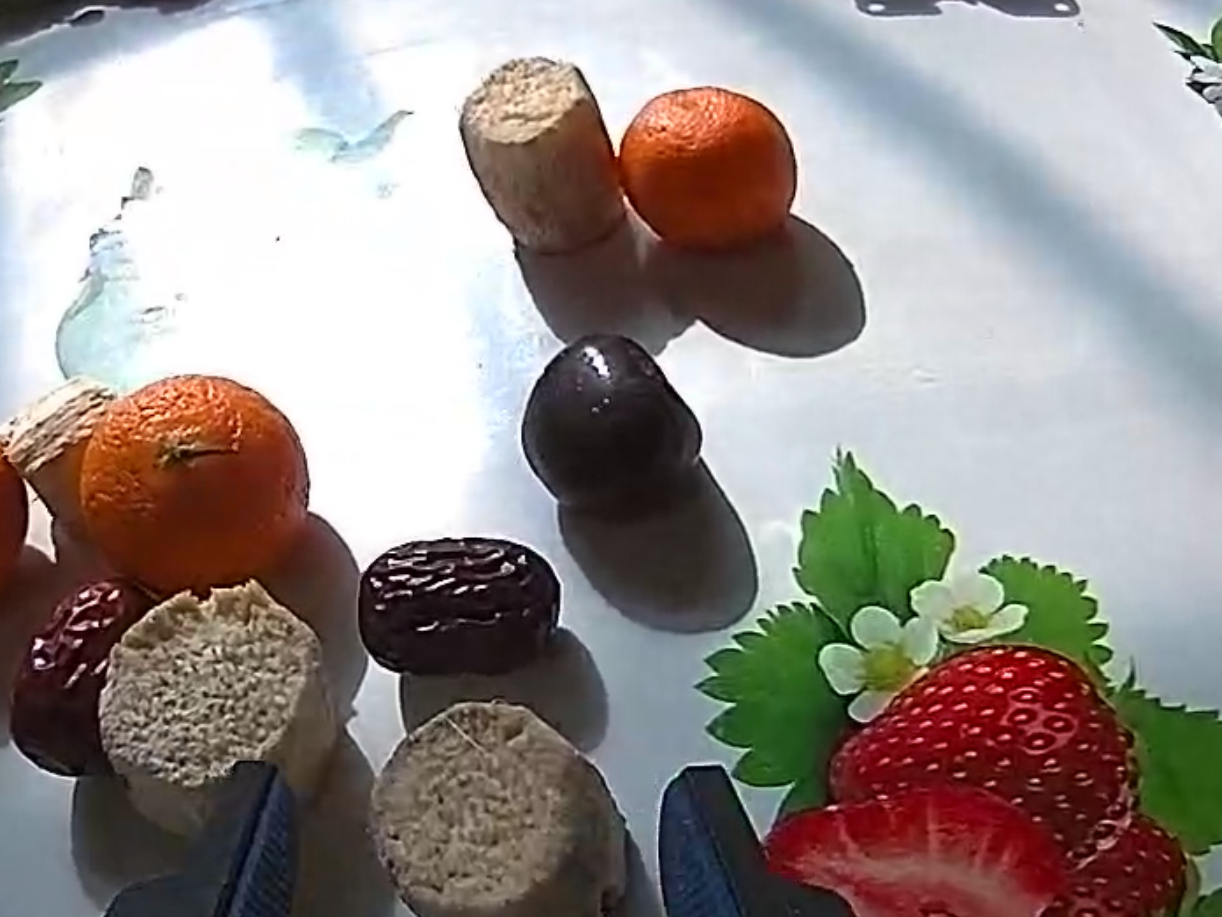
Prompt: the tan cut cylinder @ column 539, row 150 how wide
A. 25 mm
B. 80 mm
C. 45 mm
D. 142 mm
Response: A. 25 mm

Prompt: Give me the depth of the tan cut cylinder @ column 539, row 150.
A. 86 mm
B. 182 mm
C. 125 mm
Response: B. 182 mm

